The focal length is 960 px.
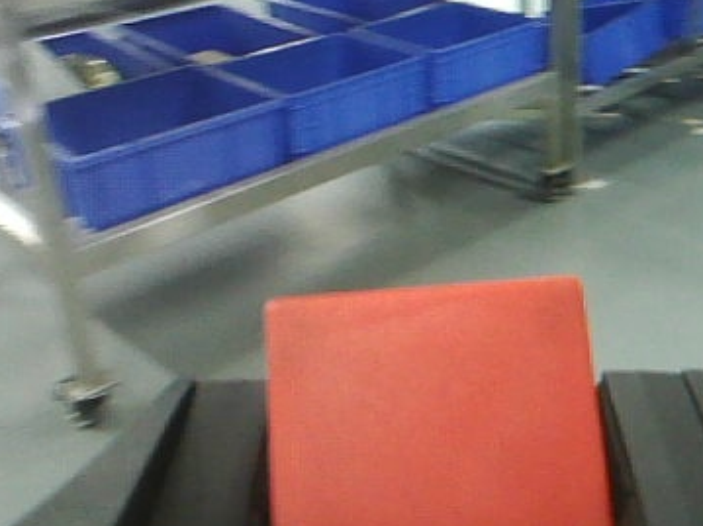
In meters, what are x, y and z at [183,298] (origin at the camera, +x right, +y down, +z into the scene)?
(-0.396, 0.082, 2.356)

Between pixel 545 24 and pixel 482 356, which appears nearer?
pixel 482 356

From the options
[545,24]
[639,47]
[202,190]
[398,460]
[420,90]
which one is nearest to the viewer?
[398,460]

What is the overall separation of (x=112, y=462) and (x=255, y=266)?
237.7 centimetres

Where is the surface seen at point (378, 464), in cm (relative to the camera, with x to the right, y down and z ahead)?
(0.3, 2.1, 10.5)

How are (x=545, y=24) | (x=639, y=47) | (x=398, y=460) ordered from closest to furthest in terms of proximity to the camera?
(x=398, y=460)
(x=545, y=24)
(x=639, y=47)

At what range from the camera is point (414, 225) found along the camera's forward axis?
262.6 centimetres

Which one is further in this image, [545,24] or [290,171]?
[545,24]

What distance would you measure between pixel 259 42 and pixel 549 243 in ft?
3.07

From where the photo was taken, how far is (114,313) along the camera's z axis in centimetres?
231.7

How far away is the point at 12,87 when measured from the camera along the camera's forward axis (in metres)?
1.58

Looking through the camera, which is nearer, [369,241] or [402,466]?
[402,466]

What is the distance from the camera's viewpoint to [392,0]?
2.81 metres

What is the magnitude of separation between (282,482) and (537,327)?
3.1cm

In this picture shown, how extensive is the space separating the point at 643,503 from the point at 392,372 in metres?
0.03

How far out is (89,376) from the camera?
1.86 metres

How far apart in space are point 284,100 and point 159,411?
1.91 m

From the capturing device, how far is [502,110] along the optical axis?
2421 millimetres

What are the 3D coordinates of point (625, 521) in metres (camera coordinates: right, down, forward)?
(0.027, 0.026, 0.096)

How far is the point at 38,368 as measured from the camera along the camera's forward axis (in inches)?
83.29

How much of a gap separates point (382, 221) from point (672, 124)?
1177 mm

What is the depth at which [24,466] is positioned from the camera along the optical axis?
1.84 metres

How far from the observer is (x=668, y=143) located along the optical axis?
303.0 centimetres
